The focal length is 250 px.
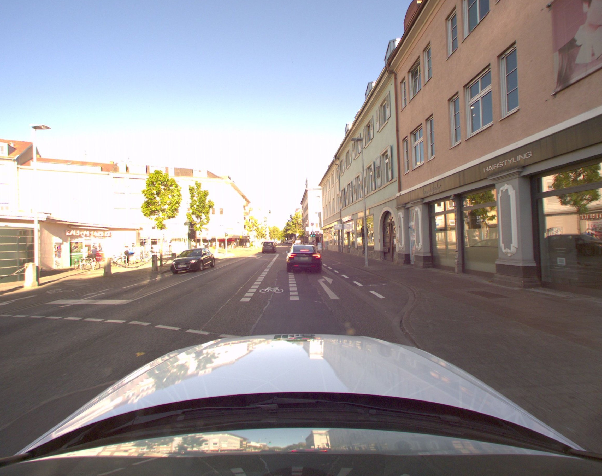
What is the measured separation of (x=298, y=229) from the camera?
76020 millimetres

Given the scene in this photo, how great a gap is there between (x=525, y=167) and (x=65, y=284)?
1858 centimetres

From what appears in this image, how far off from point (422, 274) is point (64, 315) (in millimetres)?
11471

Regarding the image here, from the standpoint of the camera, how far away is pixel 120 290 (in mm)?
9951

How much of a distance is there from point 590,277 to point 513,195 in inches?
161

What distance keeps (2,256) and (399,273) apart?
18.2 meters

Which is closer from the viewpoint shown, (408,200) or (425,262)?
(425,262)

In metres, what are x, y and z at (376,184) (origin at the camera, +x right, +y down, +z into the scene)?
(5.28, -3.73, 18.17)

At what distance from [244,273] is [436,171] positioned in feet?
32.6

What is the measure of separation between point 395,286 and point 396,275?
6.67 feet

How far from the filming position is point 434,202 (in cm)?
1169

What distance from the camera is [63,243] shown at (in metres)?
20.0

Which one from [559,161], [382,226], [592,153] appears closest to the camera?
[592,153]

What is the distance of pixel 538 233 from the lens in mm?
7192

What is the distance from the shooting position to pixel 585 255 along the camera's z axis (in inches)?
294

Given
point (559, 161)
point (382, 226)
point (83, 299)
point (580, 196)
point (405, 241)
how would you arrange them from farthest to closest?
point (382, 226) → point (405, 241) → point (83, 299) → point (580, 196) → point (559, 161)

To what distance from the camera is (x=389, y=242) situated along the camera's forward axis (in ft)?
55.6

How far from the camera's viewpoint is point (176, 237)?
5479 centimetres

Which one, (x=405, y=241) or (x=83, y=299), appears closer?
(x=83, y=299)

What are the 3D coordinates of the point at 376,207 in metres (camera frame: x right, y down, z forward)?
(5.35, -2.16, 18.23)

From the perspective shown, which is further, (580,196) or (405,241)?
(405,241)

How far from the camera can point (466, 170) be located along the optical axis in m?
9.08

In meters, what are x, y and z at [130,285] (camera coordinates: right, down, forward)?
(-7.85, 2.16, 11.34)
